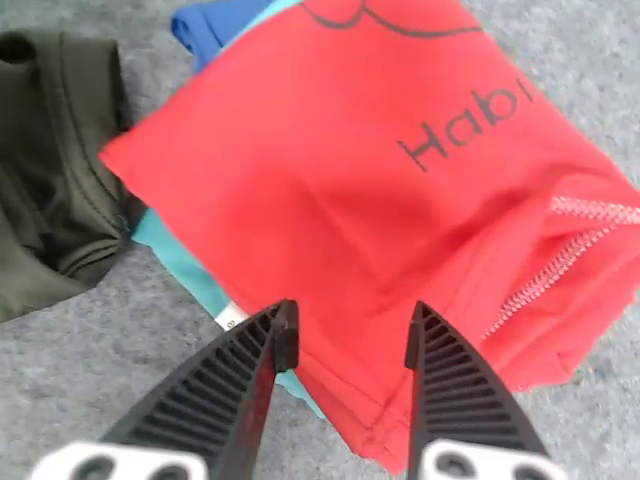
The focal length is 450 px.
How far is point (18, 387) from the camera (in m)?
0.196
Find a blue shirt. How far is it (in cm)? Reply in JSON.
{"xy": [209, 26], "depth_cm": 17.9}
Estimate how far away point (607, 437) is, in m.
0.261
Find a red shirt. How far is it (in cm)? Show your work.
Location: (349, 180)
Opposite edges: (246, 31), (550, 383)
Apparent span = √((550 − 246)² + (383 − 31)²) = 465 px
Physical span ≈ 17.8 cm
Depth = focal length × physical span / apparent span = 450 × 17.8 / 465 = 17.2 cm
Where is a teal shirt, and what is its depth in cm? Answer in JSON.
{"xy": [170, 251], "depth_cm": 19.3}
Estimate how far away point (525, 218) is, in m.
0.169
